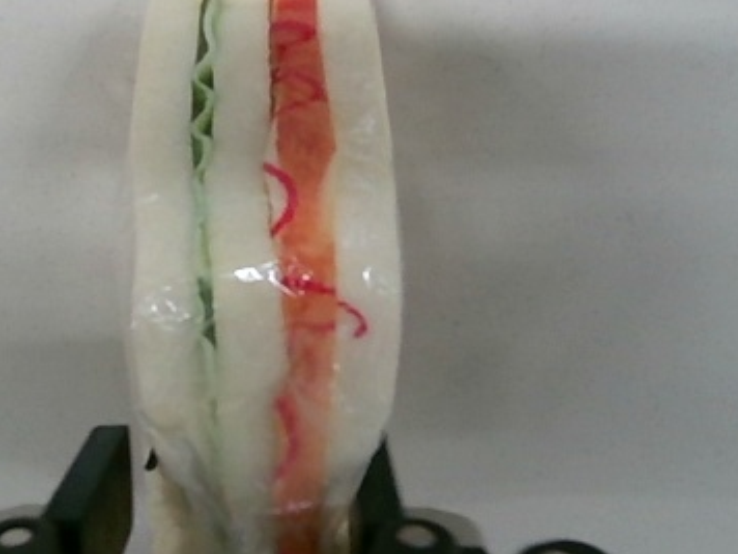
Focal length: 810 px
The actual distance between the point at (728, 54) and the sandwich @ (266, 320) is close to 5.3 inches.
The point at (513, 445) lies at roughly 9.3 inches from the camera.
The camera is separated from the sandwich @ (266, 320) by 5.4 inches.
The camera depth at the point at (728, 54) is 7.7 inches.
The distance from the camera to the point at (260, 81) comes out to 6.2 inches.
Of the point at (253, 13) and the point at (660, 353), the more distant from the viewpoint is the point at (660, 353).
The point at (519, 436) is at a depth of 9.3 inches.
